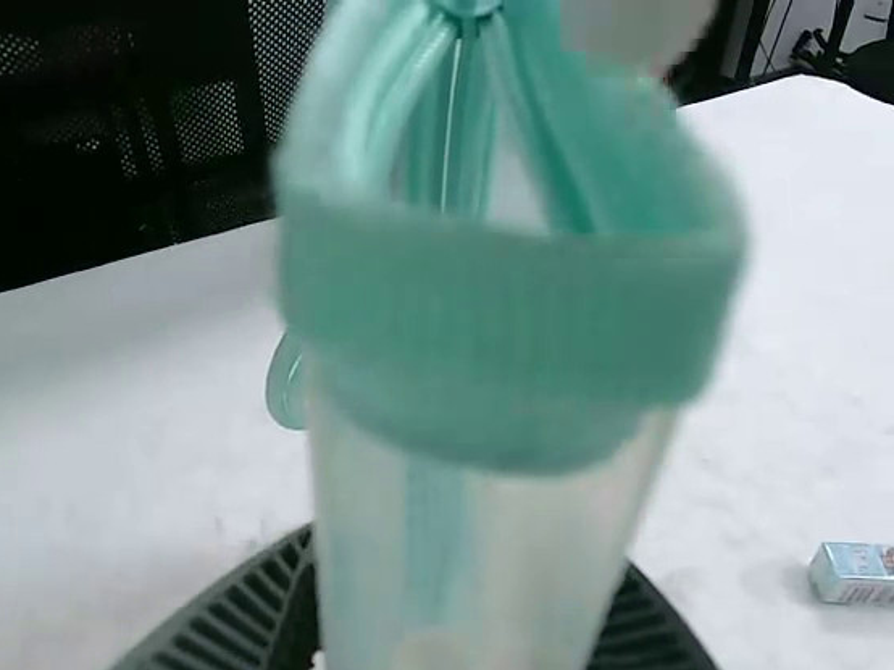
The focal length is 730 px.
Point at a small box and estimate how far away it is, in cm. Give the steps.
Pixel: (851, 572)
Opposite edges: (852, 543), (852, 604)
Size in pixels = 604 - 543 = 61 px
True size ≈ 2.1 cm
Depth = focal length × true size / size in pixels = 730 × 2.1 / 61 = 25.1 cm
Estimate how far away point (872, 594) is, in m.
0.254
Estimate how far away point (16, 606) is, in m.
0.272
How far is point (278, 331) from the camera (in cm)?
39.1
